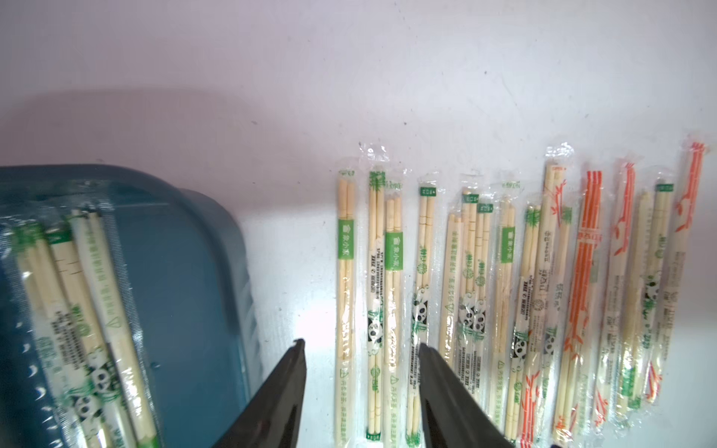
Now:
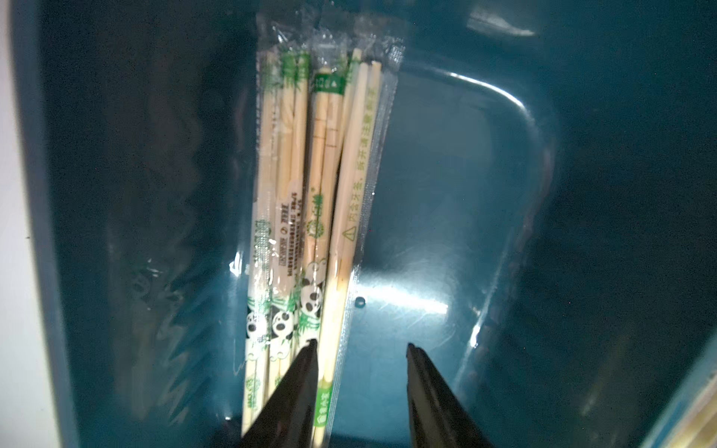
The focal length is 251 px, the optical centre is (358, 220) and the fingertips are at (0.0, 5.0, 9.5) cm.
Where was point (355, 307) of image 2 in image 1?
[153, 370]
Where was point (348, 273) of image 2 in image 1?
[131, 349]
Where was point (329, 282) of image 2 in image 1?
[117, 360]
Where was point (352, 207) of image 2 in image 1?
[107, 305]
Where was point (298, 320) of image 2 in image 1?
[99, 398]
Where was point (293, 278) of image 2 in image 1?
[82, 369]
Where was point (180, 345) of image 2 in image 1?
out of view
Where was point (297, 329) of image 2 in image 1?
[101, 406]
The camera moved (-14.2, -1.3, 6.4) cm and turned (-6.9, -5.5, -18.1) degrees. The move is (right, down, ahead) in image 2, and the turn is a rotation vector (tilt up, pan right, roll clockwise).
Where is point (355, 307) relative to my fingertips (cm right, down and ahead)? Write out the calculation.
Same point in image 1: (153, 370)
Lens distortion: small
With the camera's turn undone = (153, 370) rotated by (6.9, 5.5, 18.1) degrees = (171, 265)
Shift in x = 171 - 355 = -184 px
Pixels from centre = 171 - 358 = -187 px
Depth = (focal length · move right - pixels from centre · move ahead) / shift = (251 · (-14.2) - (-187) · 6.4) / (-184) = (-3564.2 - (-1196.8)) / (-184) = -2367.4 / (-184) = 12.9 cm
Right of the camera ≈ -0.2 cm
Down from the camera ≈ 4.1 cm
From the fingertips = (right, down, depth) - fingertips = (-0.2, 4.1, 12.9) - (0.0, 5.0, 9.5) = (-0.2, -0.9, 3.4) cm
Would closing now pinch that exact spot? no
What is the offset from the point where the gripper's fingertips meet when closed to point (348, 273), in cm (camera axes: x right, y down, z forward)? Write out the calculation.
Same point in image 1: (131, 349)
Lens distortion: small
With the camera's turn undone = (131, 349) rotated by (6.9, 5.5, 18.1) degrees = (157, 242)
Shift in x = 157 - 348 = -191 px
Pixels from centre = 157 - 358 = -201 px
Depth = (focal length · move right - pixels from centre · move ahead) / shift = (251 · (-14.2) - (-201) · 6.4) / (-191) = (-3564.2 - (-1286.4)) / (-191) = -2277.8 / (-191) = 11.9 cm
Right of the camera = (x - centre x) · depth / focal length = (348 - 358) · 11.9 / 251 = -0.5 cm
Down from the camera = (y - centre y) · depth / focal length = (273 - 220) · 11.9 / 251 = 2.5 cm
From the fingertips = (right, down, depth) - fingertips = (-0.5, 2.5, 11.9) - (0.0, 5.0, 9.5) = (-0.5, -2.5, 2.4) cm
Would closing now pinch that exact spot? no
